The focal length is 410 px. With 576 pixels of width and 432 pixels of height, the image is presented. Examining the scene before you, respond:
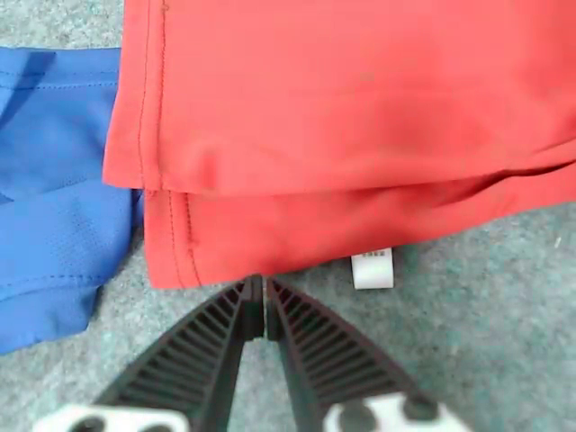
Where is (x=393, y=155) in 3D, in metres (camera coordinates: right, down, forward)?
(0.040, -0.023, 0.152)

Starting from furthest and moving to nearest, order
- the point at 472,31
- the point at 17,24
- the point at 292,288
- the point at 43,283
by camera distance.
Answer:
the point at 17,24, the point at 472,31, the point at 43,283, the point at 292,288

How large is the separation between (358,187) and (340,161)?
1.2 cm

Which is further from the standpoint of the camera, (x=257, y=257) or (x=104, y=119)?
(x=104, y=119)

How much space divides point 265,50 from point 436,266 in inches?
4.43

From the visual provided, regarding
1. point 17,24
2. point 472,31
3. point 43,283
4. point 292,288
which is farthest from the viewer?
point 17,24

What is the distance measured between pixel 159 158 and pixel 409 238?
98 mm

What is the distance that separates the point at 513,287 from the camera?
14.8 centimetres

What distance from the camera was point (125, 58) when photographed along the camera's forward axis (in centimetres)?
17.7

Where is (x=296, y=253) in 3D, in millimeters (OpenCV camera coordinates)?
(4, 14, 151)

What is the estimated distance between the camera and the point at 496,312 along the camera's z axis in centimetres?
14.7

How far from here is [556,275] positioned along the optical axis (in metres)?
0.148

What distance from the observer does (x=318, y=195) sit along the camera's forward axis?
15.4 centimetres

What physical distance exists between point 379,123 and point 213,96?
0.068m

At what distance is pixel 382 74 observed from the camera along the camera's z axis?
0.539 feet

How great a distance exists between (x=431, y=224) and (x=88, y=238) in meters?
0.126

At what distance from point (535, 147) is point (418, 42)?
62mm

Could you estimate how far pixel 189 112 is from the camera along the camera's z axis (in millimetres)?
165

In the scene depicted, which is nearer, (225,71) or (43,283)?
(43,283)

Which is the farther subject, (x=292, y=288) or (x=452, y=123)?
(x=452, y=123)

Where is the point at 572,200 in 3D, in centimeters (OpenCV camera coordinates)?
(10.5, -0.6, 15.0)

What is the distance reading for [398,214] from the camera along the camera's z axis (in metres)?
0.149

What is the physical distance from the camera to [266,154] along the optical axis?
156 mm
